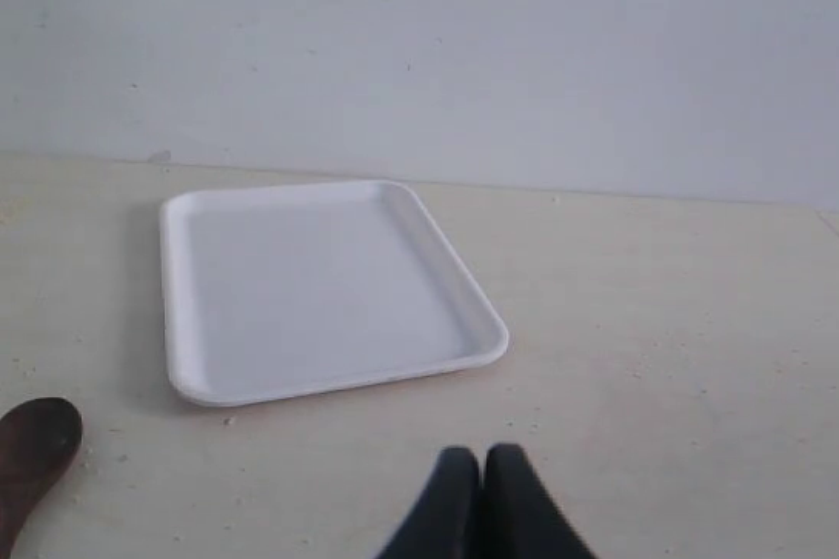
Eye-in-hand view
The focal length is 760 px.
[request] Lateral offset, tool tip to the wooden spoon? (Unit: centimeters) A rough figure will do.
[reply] Left by 21cm.
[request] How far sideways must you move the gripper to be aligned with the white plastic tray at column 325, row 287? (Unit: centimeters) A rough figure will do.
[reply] Left by 11cm.
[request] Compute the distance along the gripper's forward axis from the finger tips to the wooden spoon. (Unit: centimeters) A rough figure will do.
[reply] 21cm.
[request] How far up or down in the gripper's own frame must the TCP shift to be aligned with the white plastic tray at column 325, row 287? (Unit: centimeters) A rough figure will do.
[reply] Down by 10cm.
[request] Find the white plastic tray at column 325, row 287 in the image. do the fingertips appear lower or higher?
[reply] Lower.
